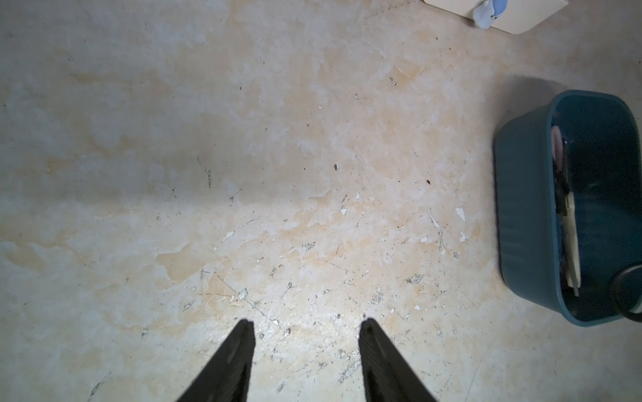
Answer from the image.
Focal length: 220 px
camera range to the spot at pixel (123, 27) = 19.9 cm
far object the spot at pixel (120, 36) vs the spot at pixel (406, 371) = The spot at pixel (120, 36)
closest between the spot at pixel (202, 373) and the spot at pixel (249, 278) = The spot at pixel (202, 373)
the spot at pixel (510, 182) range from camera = 27.1 cm
